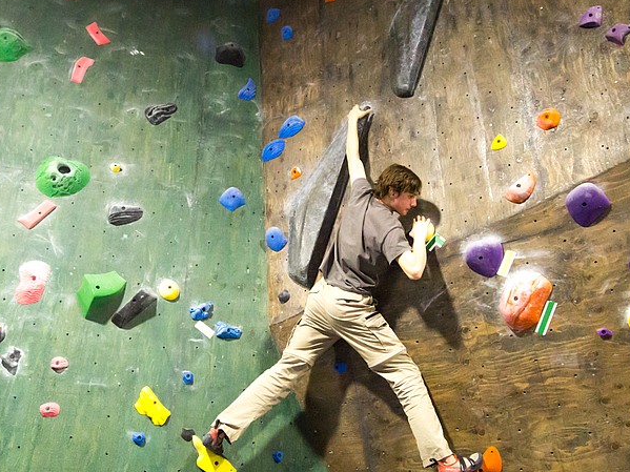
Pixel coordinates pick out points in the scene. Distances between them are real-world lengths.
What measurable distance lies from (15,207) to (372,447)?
2064 millimetres

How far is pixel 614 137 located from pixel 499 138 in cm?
48

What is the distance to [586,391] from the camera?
2.57 metres

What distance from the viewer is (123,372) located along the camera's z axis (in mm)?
3164

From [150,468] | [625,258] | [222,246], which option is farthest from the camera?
[222,246]

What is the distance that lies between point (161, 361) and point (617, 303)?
2.01 metres

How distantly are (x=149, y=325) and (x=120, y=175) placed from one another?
0.84 meters

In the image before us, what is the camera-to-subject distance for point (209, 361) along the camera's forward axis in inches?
131

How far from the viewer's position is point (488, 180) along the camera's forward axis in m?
2.94

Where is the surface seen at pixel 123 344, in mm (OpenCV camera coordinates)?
(-908, 512, 3217)

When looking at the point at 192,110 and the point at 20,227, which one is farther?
the point at 192,110

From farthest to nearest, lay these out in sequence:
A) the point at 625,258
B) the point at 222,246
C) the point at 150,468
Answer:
the point at 222,246, the point at 150,468, the point at 625,258

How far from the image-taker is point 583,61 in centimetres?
285

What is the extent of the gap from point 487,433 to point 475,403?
0.41ft

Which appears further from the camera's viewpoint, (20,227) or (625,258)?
(20,227)

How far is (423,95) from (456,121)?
0.26 metres

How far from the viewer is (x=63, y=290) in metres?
3.22

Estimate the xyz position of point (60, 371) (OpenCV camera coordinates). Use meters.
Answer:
(-1.16, 0.61, 3.08)

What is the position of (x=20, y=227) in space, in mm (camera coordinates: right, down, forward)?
(-1435, -42, 3284)

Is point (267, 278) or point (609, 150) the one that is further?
point (267, 278)

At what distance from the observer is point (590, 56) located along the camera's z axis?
285 cm

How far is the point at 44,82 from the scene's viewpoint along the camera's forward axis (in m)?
3.66

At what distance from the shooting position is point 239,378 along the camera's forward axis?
11.0 feet
